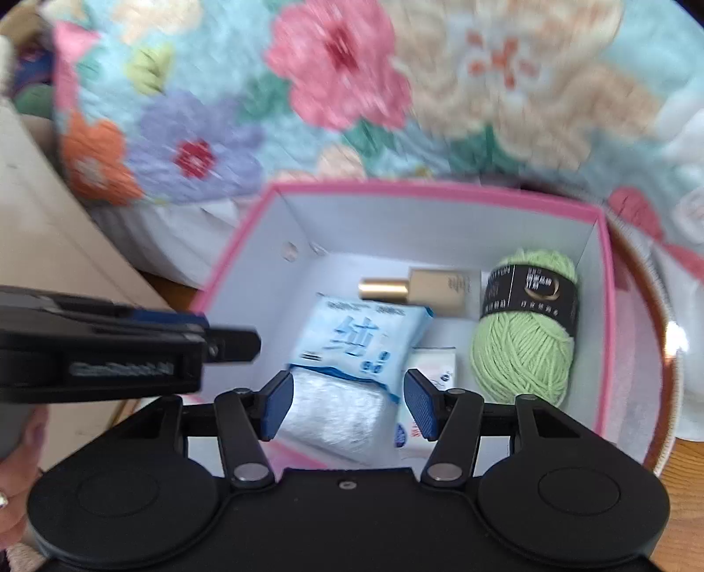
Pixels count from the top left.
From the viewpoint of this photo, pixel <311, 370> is 28.8 centimetres away.
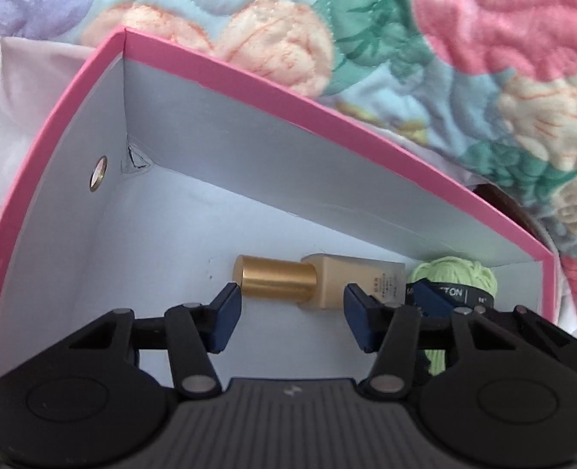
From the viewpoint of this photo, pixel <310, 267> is 18.9 centimetres away.
